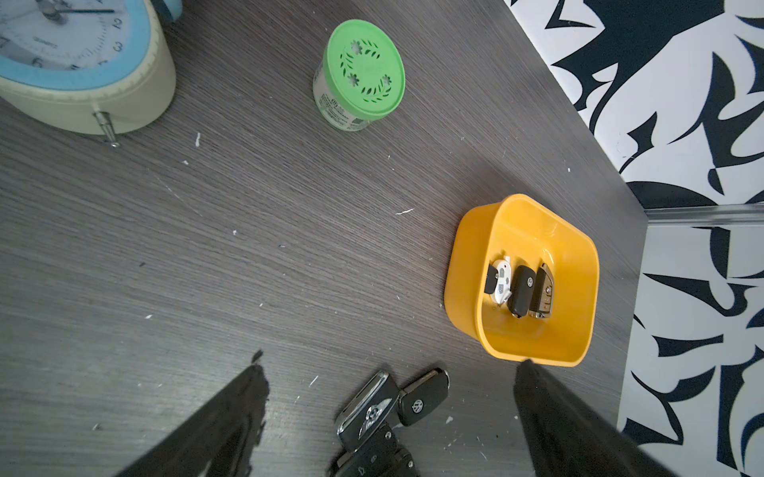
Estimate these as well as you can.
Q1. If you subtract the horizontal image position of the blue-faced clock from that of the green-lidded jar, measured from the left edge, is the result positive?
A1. Yes.

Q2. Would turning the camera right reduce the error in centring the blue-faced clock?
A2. No.

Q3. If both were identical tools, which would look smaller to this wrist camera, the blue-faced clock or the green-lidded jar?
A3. The green-lidded jar.

